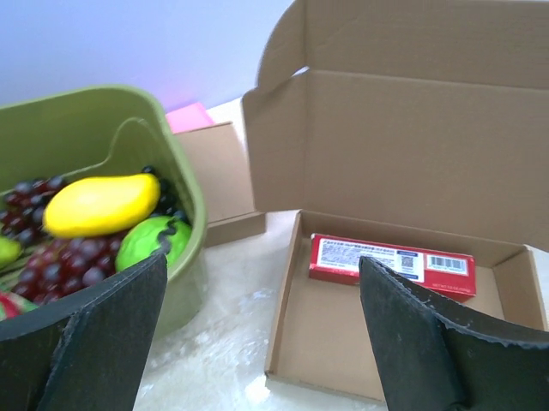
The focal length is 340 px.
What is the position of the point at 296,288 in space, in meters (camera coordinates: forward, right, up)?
(0.423, 0.021, -0.102)

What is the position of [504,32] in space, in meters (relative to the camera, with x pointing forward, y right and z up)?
(0.201, 0.137, 0.107)

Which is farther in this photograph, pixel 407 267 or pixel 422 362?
pixel 407 267

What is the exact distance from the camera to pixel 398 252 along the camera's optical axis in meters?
0.394

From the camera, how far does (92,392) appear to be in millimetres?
88

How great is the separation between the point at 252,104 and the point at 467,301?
13.48 inches

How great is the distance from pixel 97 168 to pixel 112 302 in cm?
41.0

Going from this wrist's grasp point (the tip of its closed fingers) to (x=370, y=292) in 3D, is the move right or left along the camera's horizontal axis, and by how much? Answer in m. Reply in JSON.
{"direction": "right", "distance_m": 0.043}

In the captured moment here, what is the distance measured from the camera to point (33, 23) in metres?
0.388

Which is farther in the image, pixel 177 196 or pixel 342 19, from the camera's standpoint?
pixel 177 196

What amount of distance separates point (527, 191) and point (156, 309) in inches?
12.79

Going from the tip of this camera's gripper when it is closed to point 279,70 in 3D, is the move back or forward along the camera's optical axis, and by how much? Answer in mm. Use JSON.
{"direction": "forward", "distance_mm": 92}

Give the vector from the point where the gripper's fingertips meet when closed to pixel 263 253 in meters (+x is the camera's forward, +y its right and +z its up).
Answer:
(0.302, -0.014, -0.037)

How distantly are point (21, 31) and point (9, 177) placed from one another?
17.3 centimetres

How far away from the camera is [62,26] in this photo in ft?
1.325

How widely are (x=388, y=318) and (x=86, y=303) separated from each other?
9.0cm

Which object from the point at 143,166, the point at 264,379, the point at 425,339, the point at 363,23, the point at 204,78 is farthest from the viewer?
the point at 204,78

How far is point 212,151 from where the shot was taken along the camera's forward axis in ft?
1.586

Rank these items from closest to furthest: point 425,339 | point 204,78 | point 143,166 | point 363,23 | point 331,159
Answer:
point 425,339 < point 363,23 < point 331,159 < point 143,166 < point 204,78

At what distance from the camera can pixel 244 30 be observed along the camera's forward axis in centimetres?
55.1

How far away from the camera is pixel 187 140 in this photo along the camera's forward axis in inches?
19.48

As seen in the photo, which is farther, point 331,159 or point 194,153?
point 194,153

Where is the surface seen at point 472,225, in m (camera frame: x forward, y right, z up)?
(0.357, 0.207, -0.019)

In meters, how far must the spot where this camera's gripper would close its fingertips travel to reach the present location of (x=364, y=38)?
0.167

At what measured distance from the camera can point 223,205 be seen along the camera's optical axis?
0.431 meters

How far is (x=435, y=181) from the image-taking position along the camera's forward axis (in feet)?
1.030

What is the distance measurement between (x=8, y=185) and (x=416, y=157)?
47.5 cm
